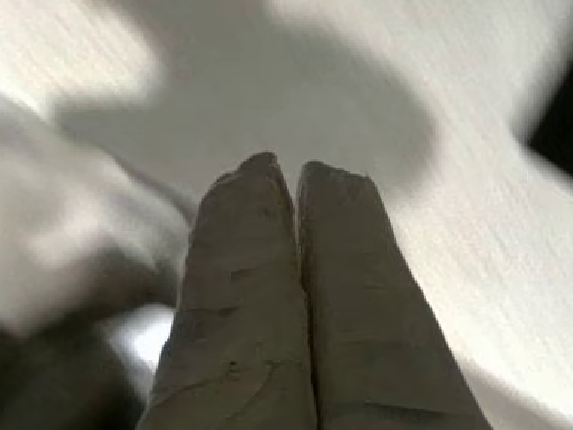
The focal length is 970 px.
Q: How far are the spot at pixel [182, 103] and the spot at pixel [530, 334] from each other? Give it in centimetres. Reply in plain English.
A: In the real scene, the spot at pixel [182, 103] and the spot at pixel [530, 334] are separated by 20.3 cm, point to point.
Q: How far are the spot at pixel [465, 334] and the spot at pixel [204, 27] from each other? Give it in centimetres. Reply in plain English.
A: In the real scene, the spot at pixel [465, 334] and the spot at pixel [204, 27] are separated by 18.7 cm, point to point.
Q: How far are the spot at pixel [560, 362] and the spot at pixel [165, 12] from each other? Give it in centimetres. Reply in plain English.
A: In the real scene, the spot at pixel [560, 362] and the spot at pixel [165, 12] are separated by 25.3 cm, point to point.
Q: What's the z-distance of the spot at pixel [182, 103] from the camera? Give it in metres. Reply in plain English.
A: Looking through the camera, the spot at pixel [182, 103] is about 0.409 m away.
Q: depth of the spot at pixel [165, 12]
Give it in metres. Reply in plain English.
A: The estimated depth of the spot at pixel [165, 12] from the camera is 0.404 m.
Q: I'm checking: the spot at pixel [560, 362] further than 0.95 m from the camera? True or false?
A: false
